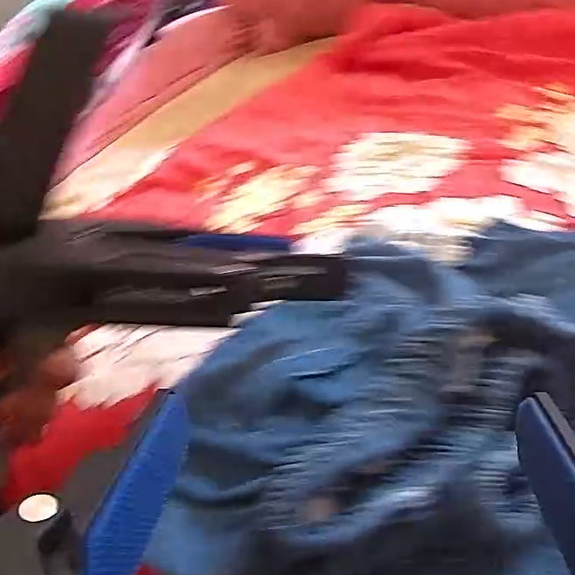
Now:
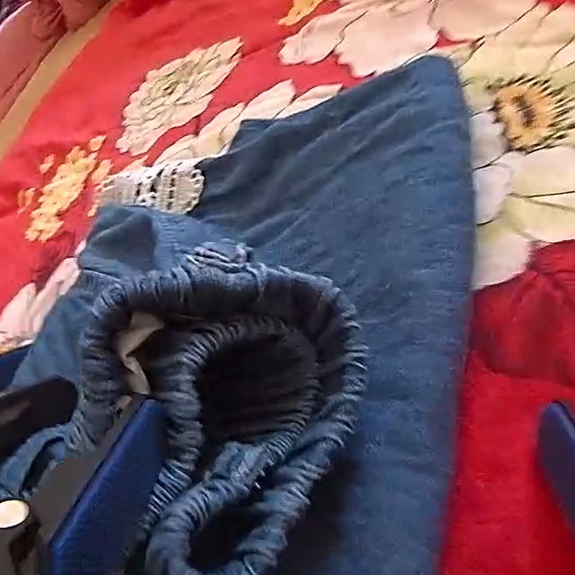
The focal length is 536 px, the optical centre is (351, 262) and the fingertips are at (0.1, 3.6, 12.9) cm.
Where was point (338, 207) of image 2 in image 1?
out of view
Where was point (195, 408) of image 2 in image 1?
[508, 395]
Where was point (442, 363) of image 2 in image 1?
out of view
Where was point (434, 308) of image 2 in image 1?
out of view
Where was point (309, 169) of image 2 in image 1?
[553, 274]
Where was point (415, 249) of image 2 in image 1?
out of view
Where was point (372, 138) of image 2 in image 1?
out of view
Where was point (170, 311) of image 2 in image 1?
[509, 331]
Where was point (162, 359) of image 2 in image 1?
[487, 357]
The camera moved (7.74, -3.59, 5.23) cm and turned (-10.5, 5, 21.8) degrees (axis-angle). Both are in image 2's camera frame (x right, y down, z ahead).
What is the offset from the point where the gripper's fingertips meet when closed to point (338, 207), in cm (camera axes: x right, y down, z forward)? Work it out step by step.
In image 1: out of view, so can't triangulate
Estimated depth ≈ 16.8 cm
Right of the camera = (x - centre x) · depth / focal length = (338 - 351) · 16.8 / 536 = -0.4 cm
Down from the camera = (y - centre y) · depth / focal length = (207 - 262) · 16.8 / 536 = -1.7 cm
Offset = (right, down, depth) - fingertips = (-0.4, -1.7, 16.8) - (0.1, 3.6, 12.9) = (-0.5, -5.3, 3.9) cm
If I closed now, would that point be between the fingertips? no
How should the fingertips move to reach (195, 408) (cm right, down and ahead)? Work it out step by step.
In image 1: (508, 395)
Lens distortion: too large to triangulate
Estimated depth ≈ 11.1 cm
Right of the camera ≈ -3.4 cm
Down from the camera ≈ 3.2 cm
Offset = (right, down, depth) - fingertips = (-3.4, 3.2, 11.1) - (0.1, 3.6, 12.9) = (-3.5, -0.4, -1.8) cm
If I closed now, would that point be between the fingertips? maybe
